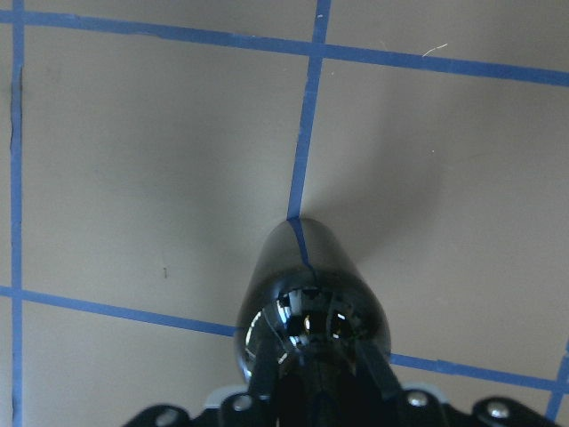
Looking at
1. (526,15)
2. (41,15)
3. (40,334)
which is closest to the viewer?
(526,15)

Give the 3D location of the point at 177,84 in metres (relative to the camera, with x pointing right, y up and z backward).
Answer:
(-0.088, 0.099, -0.322)

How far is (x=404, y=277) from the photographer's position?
0.334 meters

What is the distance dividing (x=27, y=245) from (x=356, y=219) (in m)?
0.290

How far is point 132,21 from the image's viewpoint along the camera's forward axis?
31.6cm

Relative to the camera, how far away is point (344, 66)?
307 millimetres

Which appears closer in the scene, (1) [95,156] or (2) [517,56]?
(2) [517,56]

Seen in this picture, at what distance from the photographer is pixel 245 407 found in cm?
10.9

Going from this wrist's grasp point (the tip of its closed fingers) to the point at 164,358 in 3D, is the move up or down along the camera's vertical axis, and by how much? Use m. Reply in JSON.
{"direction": "down", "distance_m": 0.074}

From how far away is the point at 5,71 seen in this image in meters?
0.334

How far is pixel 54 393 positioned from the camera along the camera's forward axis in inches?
15.37

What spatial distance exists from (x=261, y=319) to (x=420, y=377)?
0.741 ft

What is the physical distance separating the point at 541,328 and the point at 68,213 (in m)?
0.405

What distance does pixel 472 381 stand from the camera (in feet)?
1.132

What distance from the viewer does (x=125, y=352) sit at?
1.226 ft

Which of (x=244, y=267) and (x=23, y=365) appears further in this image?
(x=23, y=365)

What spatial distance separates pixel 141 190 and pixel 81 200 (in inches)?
2.18

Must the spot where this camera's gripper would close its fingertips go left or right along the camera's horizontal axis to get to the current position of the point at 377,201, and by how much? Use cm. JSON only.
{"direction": "right", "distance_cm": 5.8}

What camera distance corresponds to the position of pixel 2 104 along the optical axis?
340mm

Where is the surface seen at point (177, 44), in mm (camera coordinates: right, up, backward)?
(-87, 128, -316)

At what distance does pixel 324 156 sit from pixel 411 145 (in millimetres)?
67

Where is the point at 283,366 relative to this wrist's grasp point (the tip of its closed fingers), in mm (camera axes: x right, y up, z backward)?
(-13, 3, 7)

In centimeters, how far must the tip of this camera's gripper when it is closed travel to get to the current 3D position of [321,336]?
1.2

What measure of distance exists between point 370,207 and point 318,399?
21.4 centimetres

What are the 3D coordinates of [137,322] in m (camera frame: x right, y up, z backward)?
(-0.136, -0.100, -0.367)

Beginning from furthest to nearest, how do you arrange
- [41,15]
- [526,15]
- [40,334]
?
1. [40,334]
2. [41,15]
3. [526,15]

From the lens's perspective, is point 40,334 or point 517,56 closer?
point 517,56
